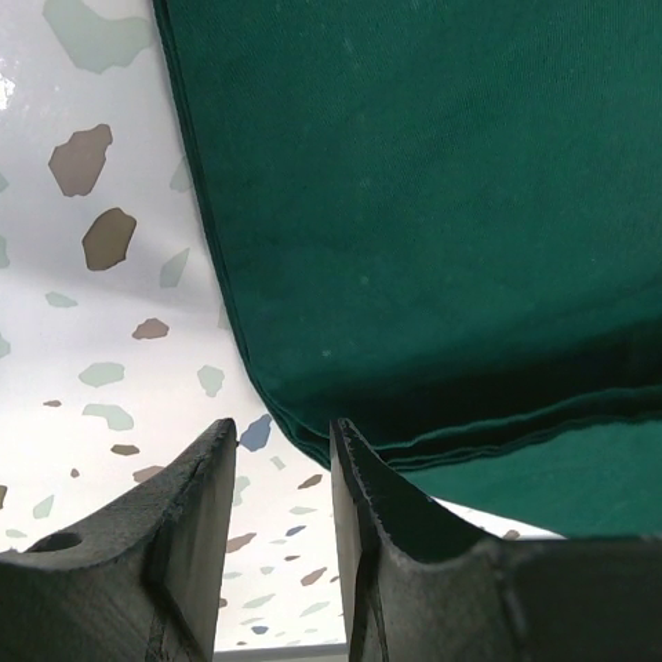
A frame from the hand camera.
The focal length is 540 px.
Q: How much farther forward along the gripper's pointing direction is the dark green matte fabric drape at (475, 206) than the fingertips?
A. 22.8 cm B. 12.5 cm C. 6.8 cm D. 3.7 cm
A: C. 6.8 cm
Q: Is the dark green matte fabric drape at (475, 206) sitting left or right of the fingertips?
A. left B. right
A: B. right
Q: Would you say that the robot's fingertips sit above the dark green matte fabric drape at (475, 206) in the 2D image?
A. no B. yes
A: A. no
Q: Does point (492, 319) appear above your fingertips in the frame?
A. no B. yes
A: B. yes
